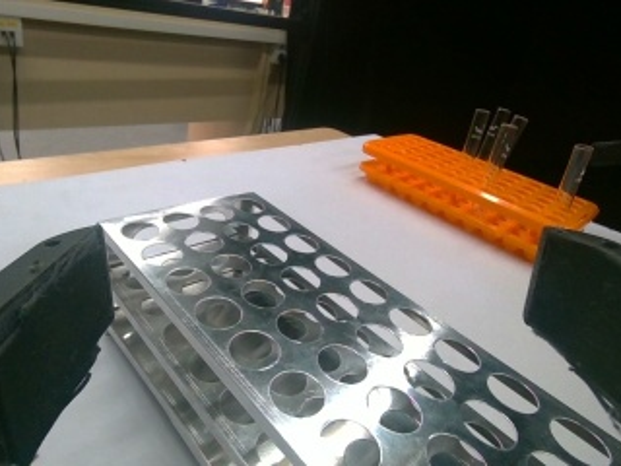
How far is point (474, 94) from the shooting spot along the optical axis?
1158 mm

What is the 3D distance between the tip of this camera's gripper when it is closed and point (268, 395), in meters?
0.054

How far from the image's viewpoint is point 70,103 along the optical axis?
1369 millimetres

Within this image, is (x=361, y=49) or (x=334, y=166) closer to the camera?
(x=334, y=166)

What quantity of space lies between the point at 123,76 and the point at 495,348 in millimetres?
1528

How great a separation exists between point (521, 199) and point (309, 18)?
1.199m

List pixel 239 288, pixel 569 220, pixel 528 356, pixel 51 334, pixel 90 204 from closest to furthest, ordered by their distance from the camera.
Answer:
1. pixel 51 334
2. pixel 239 288
3. pixel 528 356
4. pixel 90 204
5. pixel 569 220

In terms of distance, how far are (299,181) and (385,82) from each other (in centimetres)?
98.4

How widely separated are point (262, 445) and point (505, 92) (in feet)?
3.804

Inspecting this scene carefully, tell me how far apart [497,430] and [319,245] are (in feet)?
0.385

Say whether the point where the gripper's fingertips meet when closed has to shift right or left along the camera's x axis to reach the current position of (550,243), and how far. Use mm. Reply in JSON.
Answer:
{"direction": "right", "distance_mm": 50}

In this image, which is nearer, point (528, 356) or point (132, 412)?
point (132, 412)

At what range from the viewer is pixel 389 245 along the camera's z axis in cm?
40.6

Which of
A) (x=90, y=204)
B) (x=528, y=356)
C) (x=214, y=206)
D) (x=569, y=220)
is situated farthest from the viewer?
(x=569, y=220)

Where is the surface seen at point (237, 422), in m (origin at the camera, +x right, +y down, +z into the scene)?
(-0.026, 0.066, 0.145)

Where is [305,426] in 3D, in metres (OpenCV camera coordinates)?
(-0.002, 0.060, 0.130)

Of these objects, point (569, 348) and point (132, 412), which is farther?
point (132, 412)

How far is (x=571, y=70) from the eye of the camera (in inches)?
38.45

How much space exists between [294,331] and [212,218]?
3.65 inches

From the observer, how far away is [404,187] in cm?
50.4

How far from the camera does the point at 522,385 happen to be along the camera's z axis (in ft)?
0.563

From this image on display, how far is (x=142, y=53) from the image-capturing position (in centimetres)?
144.4

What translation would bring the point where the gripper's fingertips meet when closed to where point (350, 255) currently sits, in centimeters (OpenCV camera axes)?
(3.4, 1.3, 26.2)

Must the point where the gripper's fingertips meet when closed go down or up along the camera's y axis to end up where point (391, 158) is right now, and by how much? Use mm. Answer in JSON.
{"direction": "up", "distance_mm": 94}

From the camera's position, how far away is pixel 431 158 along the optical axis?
0.522m

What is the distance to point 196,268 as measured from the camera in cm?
18.6

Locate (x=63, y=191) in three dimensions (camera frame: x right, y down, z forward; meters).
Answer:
(-0.225, -0.038, 0.361)
